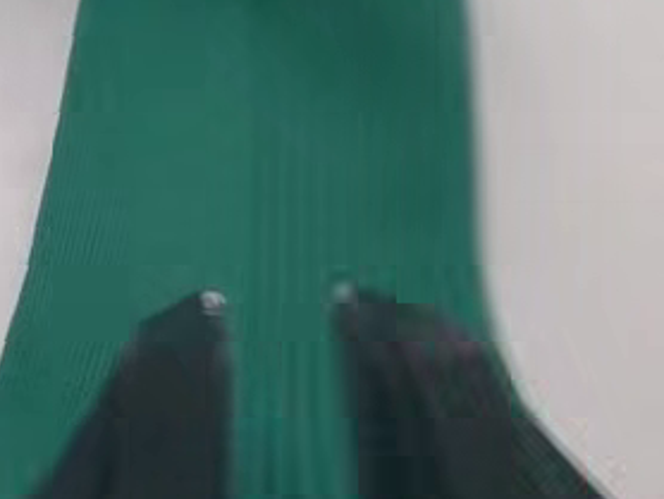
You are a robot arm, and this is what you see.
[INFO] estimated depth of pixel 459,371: 3.1 inches
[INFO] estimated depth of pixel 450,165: 6.9 inches
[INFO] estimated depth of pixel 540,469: 2.8 inches
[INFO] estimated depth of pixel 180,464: 2.6 inches
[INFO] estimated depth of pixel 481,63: 8.0 inches
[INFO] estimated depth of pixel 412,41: 7.4 inches
